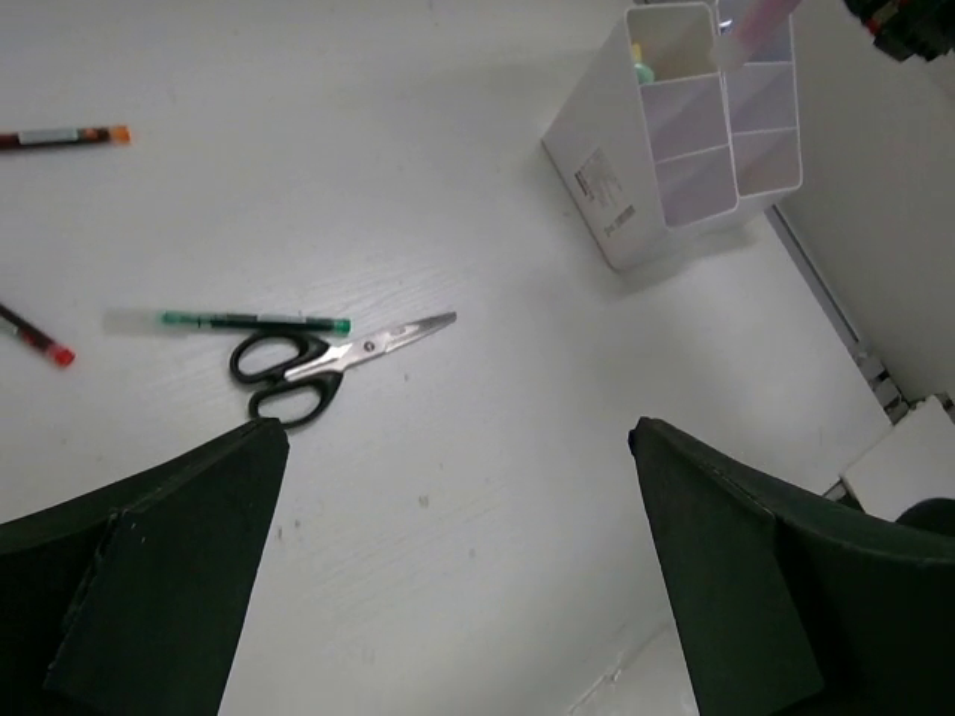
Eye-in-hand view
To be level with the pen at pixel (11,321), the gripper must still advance 13.7 centimetres.
